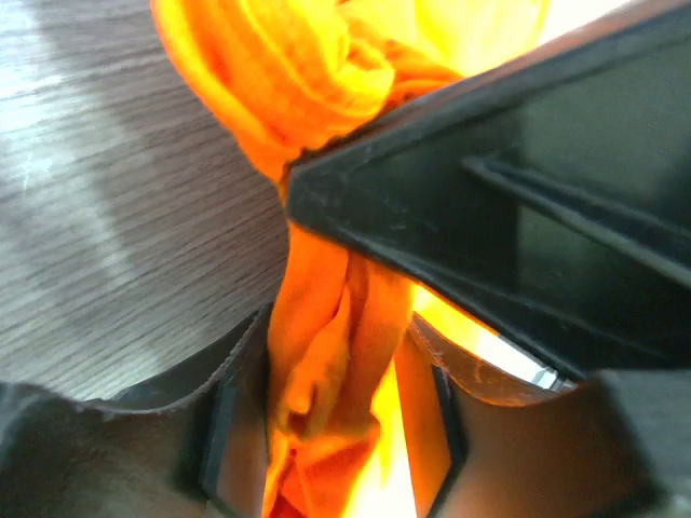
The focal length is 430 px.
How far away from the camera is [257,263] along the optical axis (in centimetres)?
15.3

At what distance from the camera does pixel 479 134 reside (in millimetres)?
62

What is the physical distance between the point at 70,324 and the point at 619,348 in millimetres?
127

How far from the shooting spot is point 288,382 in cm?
10.4

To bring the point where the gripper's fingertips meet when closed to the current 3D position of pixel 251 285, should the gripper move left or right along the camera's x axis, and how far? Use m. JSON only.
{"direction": "left", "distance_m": 0.031}

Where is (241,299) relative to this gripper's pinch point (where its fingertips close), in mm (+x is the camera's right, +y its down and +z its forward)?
(-34, -5, 2)

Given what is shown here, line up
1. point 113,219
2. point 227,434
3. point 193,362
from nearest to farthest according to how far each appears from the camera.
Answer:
point 227,434 < point 193,362 < point 113,219

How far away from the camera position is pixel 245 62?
64mm

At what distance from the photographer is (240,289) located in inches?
5.93

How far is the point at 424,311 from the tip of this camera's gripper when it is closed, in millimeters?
45

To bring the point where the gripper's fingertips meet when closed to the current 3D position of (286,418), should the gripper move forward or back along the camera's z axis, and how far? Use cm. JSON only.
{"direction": "back", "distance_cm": 4.3}

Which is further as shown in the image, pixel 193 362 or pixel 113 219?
pixel 113 219

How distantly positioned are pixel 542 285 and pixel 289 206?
0.048 metres

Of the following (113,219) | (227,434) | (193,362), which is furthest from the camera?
(113,219)

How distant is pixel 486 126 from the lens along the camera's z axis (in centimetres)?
6.1

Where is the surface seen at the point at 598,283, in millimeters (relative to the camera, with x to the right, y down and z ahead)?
(38, 3, 64)

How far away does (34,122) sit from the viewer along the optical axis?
0.326ft

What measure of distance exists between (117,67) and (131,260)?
0.052 meters

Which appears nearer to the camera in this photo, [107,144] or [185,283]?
[107,144]

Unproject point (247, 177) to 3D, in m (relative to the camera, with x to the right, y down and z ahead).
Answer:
(-0.033, -0.028, 0.144)

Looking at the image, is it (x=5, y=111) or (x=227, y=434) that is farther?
(x=5, y=111)

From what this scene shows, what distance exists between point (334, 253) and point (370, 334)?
2.3 centimetres

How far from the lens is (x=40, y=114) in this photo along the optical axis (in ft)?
0.327

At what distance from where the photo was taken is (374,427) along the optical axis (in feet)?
0.378

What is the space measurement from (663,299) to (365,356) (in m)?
0.061

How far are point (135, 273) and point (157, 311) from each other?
0.014 metres

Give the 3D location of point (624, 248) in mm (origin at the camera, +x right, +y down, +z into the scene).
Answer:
(39, -2, 59)
